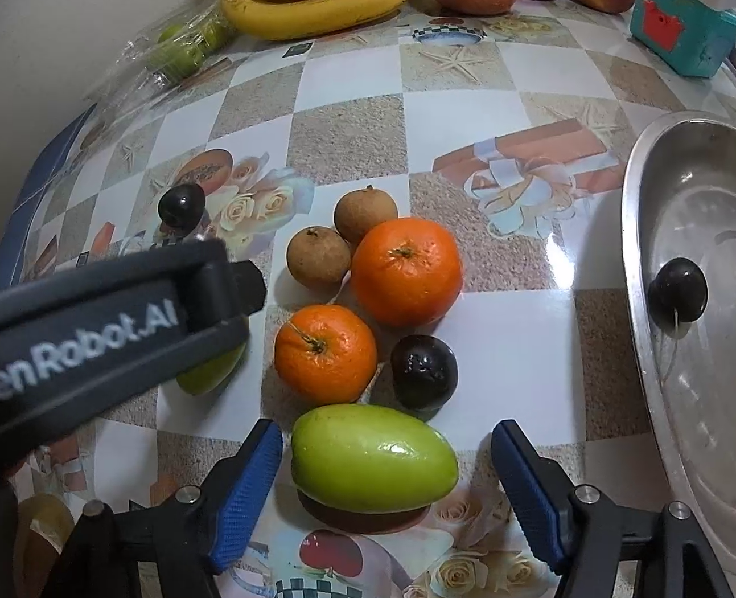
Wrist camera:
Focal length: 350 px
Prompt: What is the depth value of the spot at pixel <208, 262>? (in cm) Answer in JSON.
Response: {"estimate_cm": 6}

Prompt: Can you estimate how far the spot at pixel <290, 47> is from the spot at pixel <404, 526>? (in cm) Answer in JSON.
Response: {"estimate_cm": 33}

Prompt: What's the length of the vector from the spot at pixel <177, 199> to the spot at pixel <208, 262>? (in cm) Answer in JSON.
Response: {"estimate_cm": 14}

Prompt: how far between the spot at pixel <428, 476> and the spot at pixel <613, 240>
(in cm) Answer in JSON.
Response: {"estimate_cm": 13}

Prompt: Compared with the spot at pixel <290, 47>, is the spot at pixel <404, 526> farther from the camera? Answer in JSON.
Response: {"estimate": false}

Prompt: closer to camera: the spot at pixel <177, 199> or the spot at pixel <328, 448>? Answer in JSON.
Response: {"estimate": "spot at pixel <328, 448>"}

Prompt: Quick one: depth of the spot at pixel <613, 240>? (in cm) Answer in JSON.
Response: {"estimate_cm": 13}

